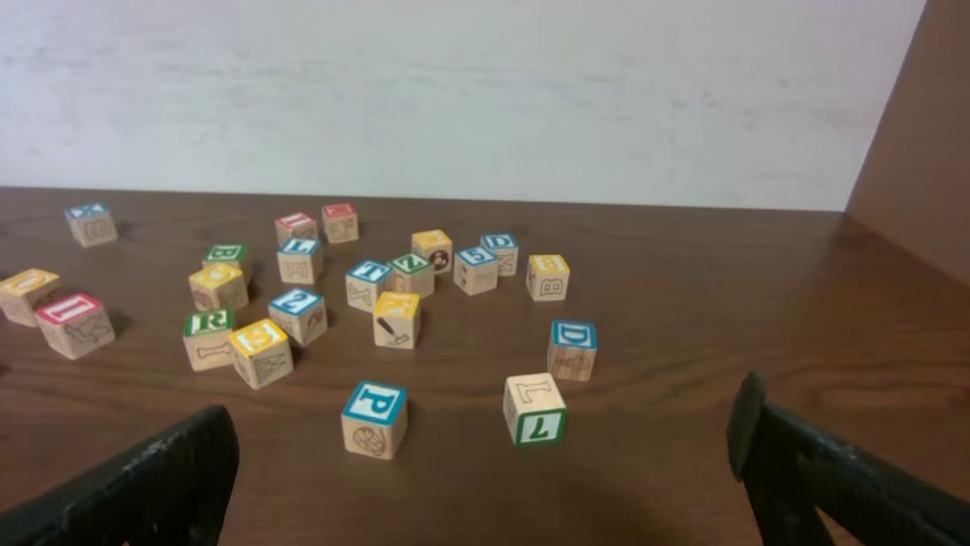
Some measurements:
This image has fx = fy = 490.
Test item: indicate whether the yellow-faced cube located at <399, 305> is located left or right of the gripper. Answer: Hmm, left.
Would the yellow-faced cube located at <399, 305> remain out ahead of the end effector after it moves 6.4 inches forward? Answer: Yep
